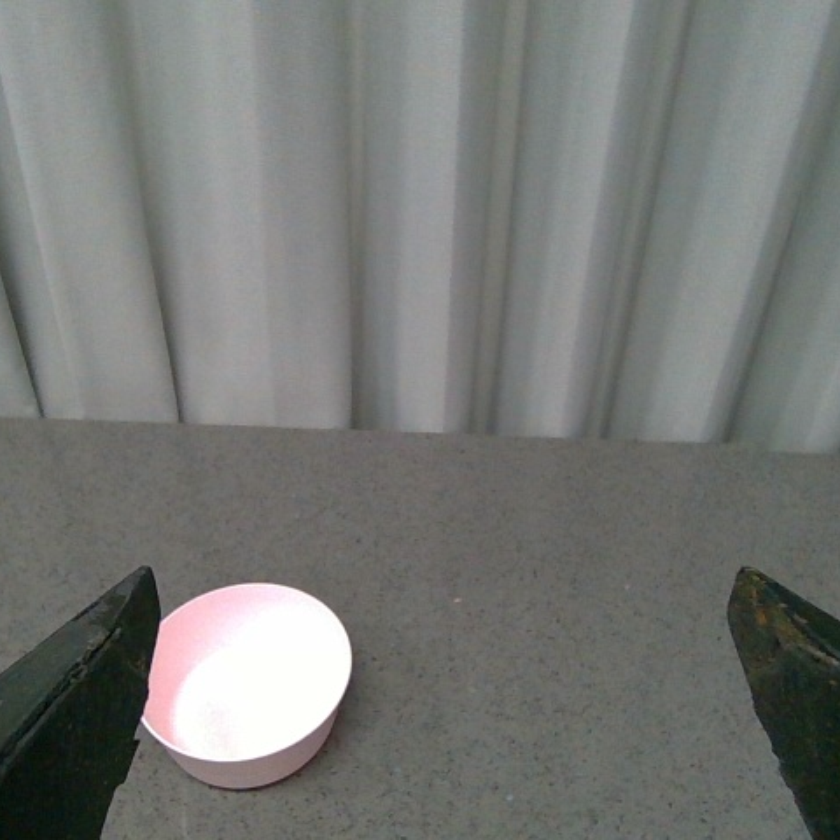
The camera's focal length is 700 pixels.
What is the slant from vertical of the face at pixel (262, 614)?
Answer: 19 degrees
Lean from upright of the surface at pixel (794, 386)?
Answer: 0 degrees
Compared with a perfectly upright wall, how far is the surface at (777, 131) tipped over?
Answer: 1 degree
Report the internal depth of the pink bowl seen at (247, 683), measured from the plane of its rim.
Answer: 4.3 centimetres
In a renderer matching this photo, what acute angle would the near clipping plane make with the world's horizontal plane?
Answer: 59 degrees
